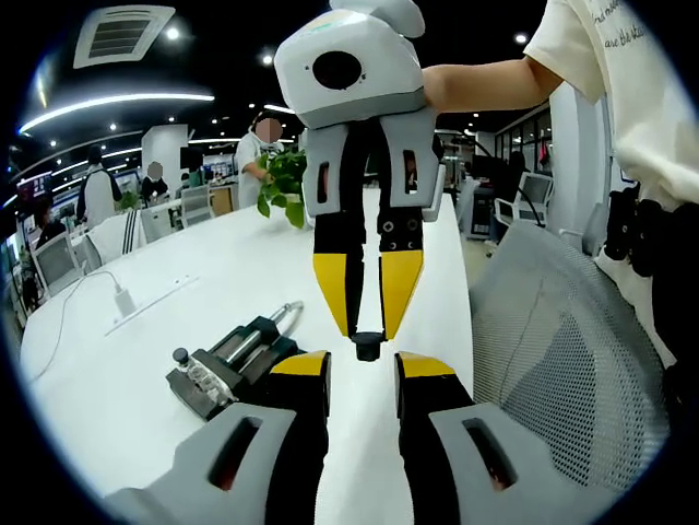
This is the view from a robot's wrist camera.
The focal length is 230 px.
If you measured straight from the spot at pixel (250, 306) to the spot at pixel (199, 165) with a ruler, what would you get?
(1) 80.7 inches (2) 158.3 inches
(2)

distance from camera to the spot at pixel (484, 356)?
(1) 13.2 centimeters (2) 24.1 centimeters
(2)

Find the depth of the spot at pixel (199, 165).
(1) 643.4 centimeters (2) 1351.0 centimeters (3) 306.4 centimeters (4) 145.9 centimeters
(3)

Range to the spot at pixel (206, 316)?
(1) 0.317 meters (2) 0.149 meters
(1)

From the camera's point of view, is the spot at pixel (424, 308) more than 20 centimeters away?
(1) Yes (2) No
(1)

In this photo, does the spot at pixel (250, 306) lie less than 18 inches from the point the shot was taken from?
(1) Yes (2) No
(1)

